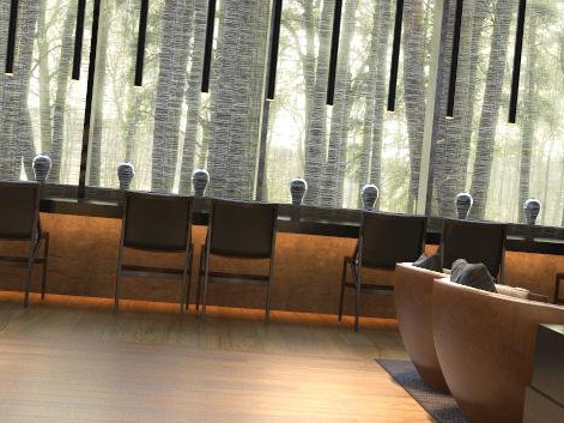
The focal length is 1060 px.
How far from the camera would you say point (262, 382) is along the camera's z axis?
508 cm

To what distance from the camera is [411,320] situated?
5222 millimetres

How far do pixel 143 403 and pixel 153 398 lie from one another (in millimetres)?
113

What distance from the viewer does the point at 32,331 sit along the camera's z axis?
19.9ft

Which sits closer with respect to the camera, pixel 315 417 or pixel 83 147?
pixel 315 417

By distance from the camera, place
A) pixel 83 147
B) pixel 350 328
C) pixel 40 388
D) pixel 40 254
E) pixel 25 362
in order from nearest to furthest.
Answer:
pixel 40 388
pixel 25 362
pixel 350 328
pixel 40 254
pixel 83 147

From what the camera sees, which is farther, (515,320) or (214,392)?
(214,392)

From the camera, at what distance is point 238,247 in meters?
7.24

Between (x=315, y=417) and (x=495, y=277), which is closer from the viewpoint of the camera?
(x=315, y=417)

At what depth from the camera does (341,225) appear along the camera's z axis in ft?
25.2

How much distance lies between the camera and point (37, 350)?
5.46m

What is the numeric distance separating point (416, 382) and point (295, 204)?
4030 mm

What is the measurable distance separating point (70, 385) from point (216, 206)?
2690 mm

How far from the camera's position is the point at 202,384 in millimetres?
4931

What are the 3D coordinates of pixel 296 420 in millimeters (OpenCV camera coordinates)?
(60, 850, 4331)

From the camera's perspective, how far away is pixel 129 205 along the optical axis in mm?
7147

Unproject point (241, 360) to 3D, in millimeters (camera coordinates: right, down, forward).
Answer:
(-215, 792, 5675)

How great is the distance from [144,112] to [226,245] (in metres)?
15.1

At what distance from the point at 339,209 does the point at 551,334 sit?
18.4 ft

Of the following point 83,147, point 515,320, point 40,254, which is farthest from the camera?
point 83,147

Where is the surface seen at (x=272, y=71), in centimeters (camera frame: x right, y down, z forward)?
(-7, -105, 797)

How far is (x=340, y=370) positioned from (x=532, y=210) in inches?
175

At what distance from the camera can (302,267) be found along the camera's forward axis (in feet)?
26.3
